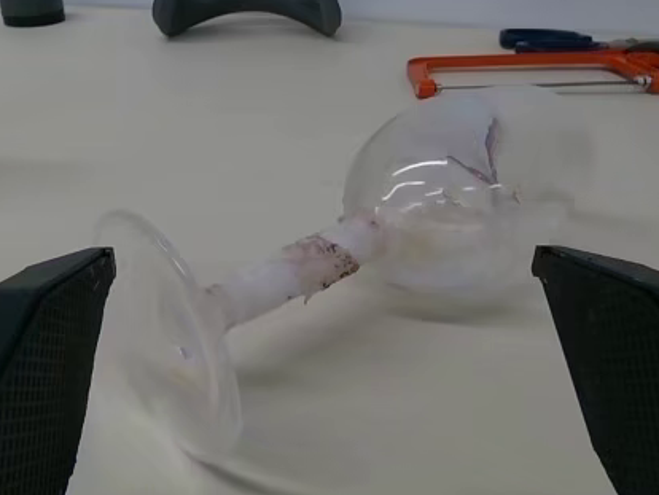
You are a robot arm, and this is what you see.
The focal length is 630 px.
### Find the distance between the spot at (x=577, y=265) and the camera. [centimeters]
9.6cm

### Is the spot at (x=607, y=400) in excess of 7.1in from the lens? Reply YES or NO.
NO

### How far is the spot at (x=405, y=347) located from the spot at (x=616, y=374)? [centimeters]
13.8cm

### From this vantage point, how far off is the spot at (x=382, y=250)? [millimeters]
217mm

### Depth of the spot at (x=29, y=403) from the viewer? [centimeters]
6.6cm

